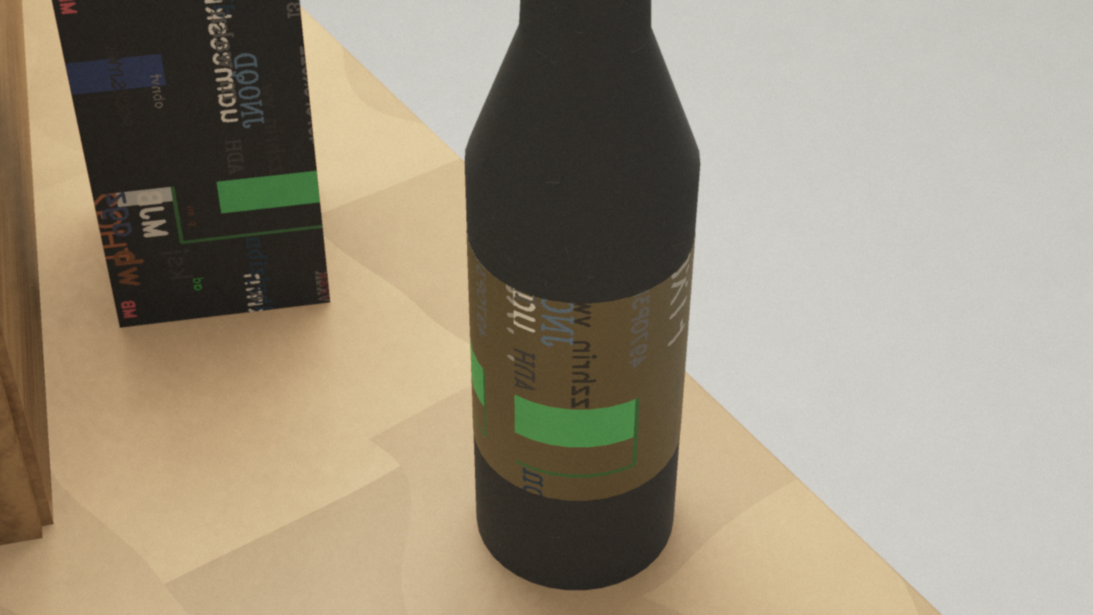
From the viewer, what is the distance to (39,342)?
620 mm

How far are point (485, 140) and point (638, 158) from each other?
0.128 feet

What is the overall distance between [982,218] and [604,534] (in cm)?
123.2

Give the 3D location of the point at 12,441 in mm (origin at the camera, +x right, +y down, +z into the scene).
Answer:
(-151, 38, 541)

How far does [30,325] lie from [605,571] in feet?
0.652

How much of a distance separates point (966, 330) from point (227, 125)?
111.1 centimetres

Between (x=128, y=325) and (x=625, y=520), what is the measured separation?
19.6cm

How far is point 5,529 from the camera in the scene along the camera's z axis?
0.565m

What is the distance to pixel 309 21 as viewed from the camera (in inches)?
30.18

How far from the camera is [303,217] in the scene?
0.618 metres

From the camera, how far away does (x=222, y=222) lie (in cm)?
61.3

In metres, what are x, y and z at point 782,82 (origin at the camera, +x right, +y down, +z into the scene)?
(0.229, -0.219, 1.852)

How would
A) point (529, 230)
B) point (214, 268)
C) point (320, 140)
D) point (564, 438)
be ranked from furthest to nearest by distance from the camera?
point (320, 140), point (214, 268), point (564, 438), point (529, 230)

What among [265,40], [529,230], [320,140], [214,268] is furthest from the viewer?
[320,140]

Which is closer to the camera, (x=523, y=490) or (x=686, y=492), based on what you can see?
(x=523, y=490)

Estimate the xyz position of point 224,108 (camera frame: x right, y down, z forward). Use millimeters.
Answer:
(-98, -61, 583)

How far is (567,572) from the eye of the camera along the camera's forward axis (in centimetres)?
55.1

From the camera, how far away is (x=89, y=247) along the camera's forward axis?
26.24 inches

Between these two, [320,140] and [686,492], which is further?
[320,140]

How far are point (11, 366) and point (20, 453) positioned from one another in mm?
33

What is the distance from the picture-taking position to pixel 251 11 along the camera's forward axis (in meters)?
0.561

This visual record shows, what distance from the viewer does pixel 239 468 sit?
0.591 m
